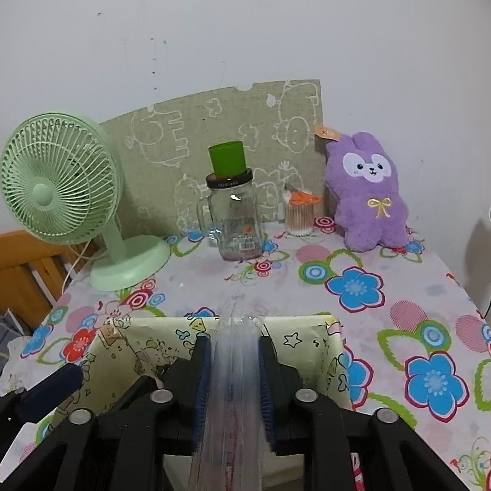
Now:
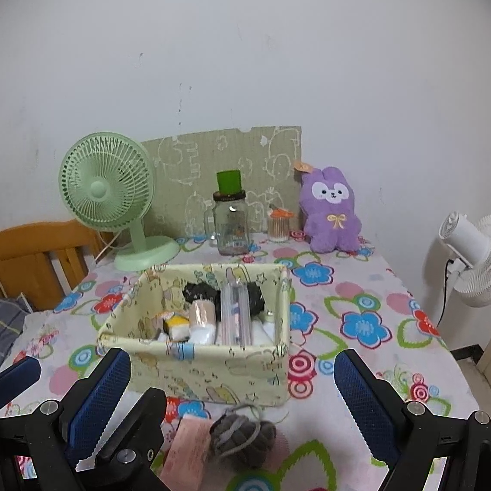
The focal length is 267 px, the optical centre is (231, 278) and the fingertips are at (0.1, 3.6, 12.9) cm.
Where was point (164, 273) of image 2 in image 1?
[130, 330]
